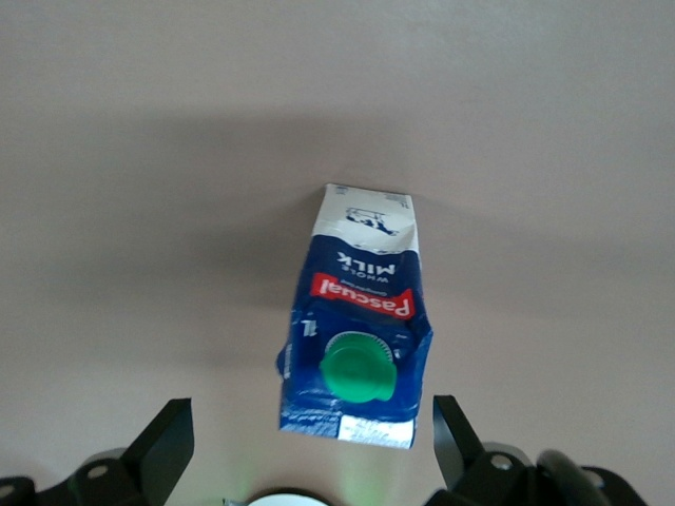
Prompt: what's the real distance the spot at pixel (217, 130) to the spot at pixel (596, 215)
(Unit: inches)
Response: 13.5

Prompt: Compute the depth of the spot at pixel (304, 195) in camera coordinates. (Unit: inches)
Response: 14.5

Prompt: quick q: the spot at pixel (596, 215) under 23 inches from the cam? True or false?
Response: True.

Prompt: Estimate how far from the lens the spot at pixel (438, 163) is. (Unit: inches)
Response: 13.8

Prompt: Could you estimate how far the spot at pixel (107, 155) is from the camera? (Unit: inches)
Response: 14.2

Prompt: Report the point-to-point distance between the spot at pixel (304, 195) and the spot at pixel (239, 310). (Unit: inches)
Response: 5.6

